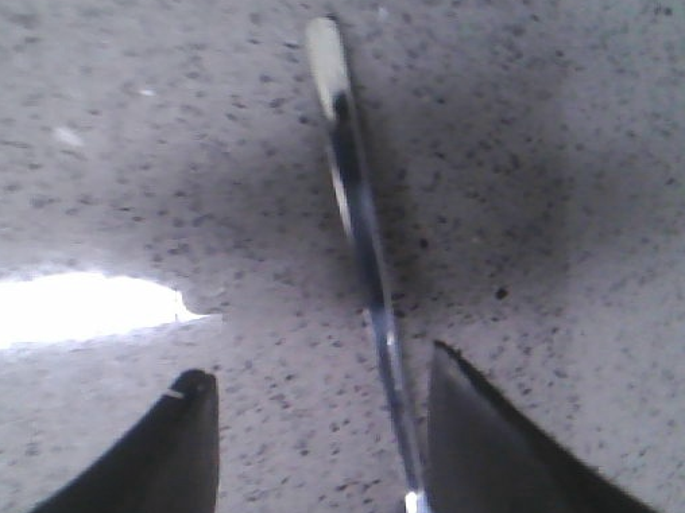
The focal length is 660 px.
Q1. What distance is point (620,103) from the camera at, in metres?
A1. 0.185 metres.

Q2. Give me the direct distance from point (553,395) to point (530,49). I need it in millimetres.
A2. 99 millimetres.

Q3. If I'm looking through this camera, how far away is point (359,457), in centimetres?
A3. 19.7 centimetres.

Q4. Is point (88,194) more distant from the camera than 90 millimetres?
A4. Yes.

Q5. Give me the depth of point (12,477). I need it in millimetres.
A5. 184 millimetres.

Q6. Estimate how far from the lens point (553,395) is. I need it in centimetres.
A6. 20.1 centimetres.

